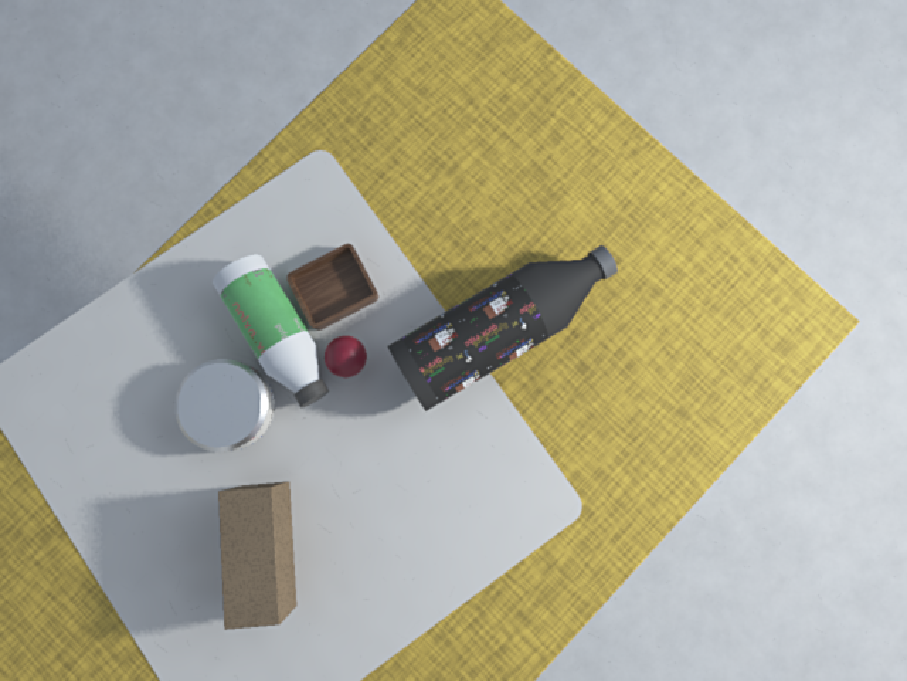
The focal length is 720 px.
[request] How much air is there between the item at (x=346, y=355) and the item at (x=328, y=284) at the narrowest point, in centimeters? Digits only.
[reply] 2
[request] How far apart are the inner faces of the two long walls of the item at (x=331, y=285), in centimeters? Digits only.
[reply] 5
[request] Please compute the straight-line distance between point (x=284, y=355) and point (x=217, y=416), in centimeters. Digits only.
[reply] 8
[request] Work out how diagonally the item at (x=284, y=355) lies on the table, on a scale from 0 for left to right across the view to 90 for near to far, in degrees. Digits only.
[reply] 58
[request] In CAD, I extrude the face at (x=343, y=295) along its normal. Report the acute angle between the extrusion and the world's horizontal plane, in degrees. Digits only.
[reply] 90
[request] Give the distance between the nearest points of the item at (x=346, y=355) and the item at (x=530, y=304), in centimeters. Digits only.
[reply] 2
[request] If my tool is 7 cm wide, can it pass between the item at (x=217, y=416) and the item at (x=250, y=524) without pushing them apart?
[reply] no
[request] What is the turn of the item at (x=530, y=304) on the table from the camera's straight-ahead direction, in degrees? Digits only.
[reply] 60
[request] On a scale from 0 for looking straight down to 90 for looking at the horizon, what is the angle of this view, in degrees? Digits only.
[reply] 7
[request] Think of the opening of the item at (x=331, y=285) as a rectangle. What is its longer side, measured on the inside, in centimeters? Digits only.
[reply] 6
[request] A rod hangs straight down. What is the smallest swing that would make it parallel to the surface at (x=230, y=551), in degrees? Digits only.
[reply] 90
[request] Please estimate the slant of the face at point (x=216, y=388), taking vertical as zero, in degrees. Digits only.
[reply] 90
